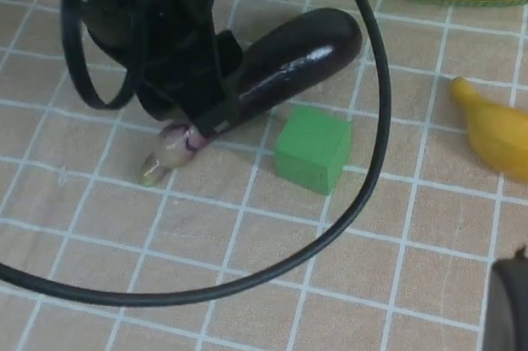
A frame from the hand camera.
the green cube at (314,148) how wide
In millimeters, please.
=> 45
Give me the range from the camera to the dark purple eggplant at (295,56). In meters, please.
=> 0.473
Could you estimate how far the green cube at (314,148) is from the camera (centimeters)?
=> 43.6
